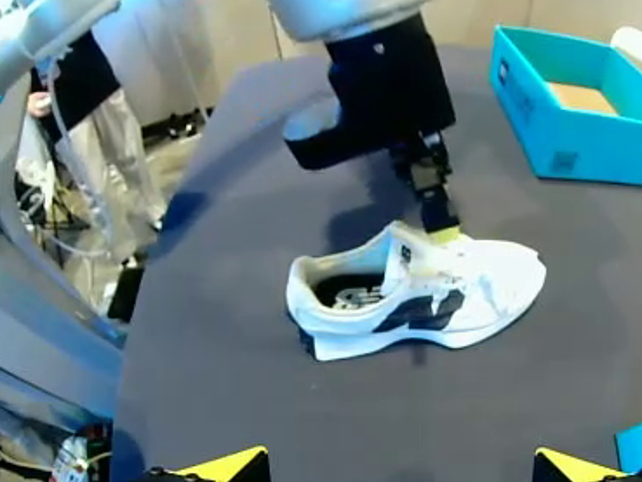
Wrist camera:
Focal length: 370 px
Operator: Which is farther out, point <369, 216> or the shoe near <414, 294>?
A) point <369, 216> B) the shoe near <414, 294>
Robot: A) point <369, 216>
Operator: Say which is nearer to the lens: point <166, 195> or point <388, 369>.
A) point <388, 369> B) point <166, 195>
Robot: A) point <388, 369>
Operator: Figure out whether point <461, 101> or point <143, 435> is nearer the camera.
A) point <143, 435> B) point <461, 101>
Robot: A) point <143, 435>
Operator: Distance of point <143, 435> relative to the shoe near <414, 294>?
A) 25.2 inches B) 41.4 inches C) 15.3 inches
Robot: C) 15.3 inches
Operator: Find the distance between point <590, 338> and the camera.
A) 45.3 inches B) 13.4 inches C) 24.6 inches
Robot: B) 13.4 inches
